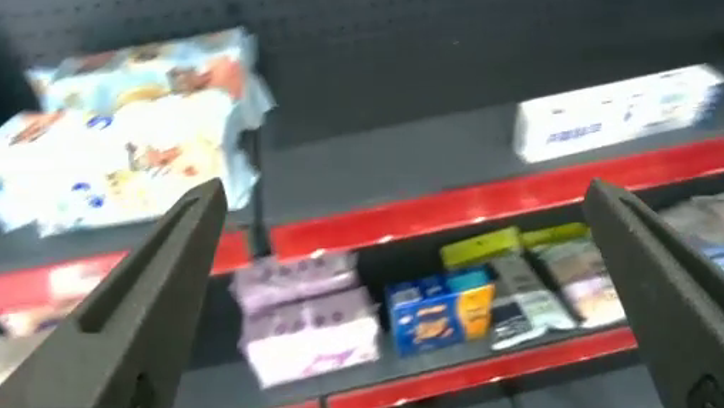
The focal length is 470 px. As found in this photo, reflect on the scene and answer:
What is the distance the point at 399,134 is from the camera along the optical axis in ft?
1.833

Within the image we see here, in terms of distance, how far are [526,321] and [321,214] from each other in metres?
0.479

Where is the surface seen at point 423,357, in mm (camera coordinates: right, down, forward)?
(102, 256, 766)

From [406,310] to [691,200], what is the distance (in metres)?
0.655

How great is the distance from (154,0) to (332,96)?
0.249 m

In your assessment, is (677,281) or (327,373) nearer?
(677,281)

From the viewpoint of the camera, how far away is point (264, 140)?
1.867 feet

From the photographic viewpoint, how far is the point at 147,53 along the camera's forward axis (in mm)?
535

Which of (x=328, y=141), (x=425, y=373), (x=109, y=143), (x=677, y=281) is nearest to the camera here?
(x=677, y=281)

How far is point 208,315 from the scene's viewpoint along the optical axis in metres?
0.869

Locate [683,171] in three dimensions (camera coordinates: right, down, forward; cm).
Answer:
(36.7, -3.7, 52.3)

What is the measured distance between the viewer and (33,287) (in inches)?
17.31

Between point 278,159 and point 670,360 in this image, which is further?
point 278,159

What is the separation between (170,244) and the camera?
10.3 cm

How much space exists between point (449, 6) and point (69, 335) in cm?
68.3

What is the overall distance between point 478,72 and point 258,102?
30.4 centimetres

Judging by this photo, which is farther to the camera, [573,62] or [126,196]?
[573,62]

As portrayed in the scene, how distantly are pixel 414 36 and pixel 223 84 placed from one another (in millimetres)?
292

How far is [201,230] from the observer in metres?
0.113

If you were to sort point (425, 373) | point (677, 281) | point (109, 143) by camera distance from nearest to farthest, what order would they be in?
point (677, 281) → point (109, 143) → point (425, 373)

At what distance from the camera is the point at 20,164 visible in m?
0.408

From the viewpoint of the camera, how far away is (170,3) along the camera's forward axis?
1.947ft

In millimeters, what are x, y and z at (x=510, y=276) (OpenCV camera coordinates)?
(269, 132, 836)
